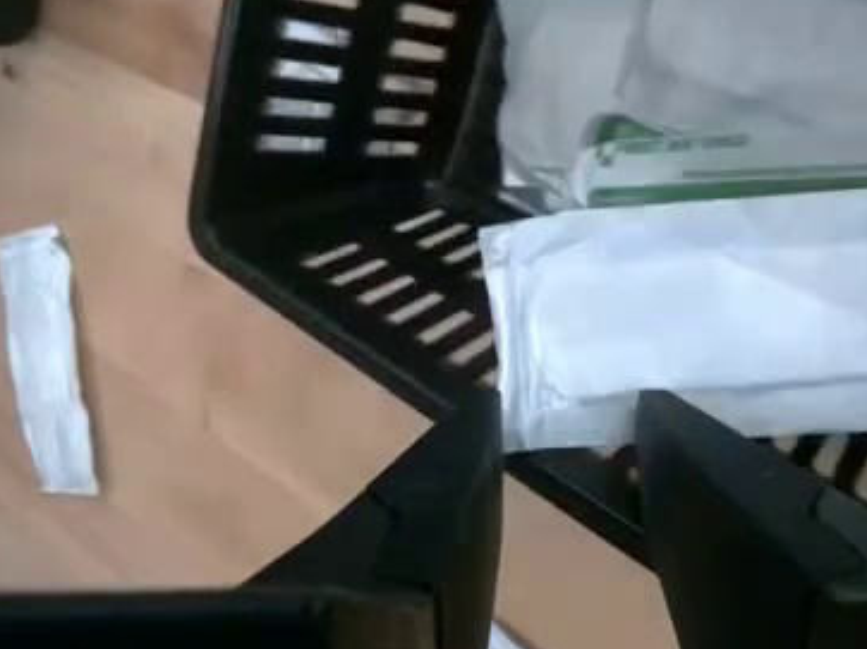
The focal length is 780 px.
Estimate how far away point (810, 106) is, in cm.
11.8
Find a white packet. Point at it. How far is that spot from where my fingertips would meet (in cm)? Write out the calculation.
Where the fingertips would meet: pixel (580, 418), depth ≈ 10.9 cm
White packet: pixel (29, 252), depth ≈ 25.2 cm
Forward = object depth - fingertip depth = 25.2 - 10.9 = 14.3 cm
Right of the fingertips ≈ -16.6 cm
Down from the fingertips ≈ -2.9 cm
Straight-line distance = sqrt(forward^2 + right^2 + down^2) = sqrt(14.3^2 + (-16.6)^2 + (-2.9)^2) = 22.1 cm
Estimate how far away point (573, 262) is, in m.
0.11
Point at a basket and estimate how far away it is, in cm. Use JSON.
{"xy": [350, 168], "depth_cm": 15.0}
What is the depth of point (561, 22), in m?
0.15
